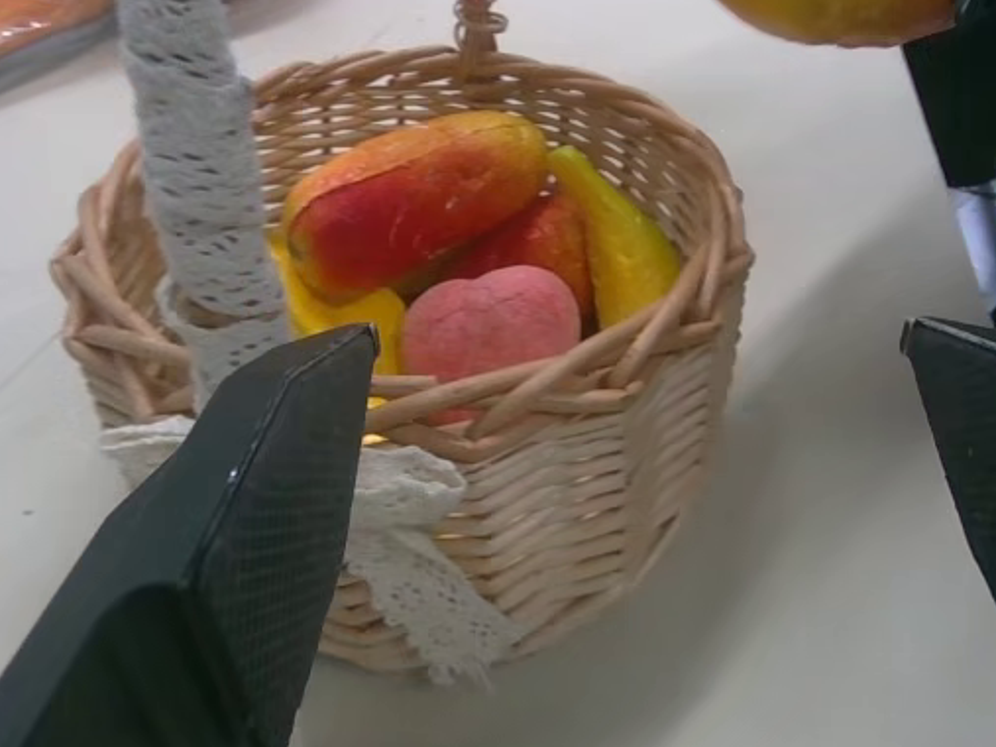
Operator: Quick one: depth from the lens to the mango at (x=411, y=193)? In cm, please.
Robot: ~24.7 cm.
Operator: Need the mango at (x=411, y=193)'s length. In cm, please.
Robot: ~9.7 cm.
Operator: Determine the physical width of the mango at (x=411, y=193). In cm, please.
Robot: ~4.3 cm.
